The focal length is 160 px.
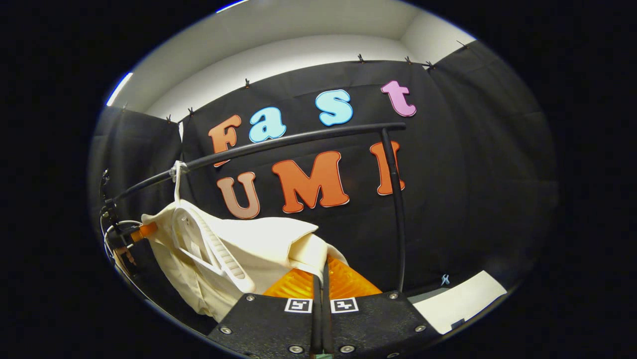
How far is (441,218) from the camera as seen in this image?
803 millimetres

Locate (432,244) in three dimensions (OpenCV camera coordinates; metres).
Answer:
(0.780, 0.474, 0.822)

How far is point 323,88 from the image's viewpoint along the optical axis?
31.61 inches

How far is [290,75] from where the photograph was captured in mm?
825

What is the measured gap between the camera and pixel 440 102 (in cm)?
72.8

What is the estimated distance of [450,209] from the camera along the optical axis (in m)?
0.79

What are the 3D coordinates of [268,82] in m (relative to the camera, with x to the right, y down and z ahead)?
(-0.359, -0.797, 0.838)

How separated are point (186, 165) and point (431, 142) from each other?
3.638ft

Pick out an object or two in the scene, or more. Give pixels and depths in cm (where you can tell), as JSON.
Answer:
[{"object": "rail", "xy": [278, 142], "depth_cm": 26.3}, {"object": "white hanger", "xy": [199, 239]}]

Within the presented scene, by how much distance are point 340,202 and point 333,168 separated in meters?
0.20

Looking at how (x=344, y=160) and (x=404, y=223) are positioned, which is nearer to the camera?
(x=404, y=223)

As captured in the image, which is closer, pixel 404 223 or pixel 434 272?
pixel 404 223

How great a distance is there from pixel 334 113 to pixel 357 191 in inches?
19.99

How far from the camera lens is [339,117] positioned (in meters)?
0.81

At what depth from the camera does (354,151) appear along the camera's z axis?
2.613 feet

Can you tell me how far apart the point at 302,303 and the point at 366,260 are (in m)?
0.98

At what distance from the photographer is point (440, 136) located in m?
0.76
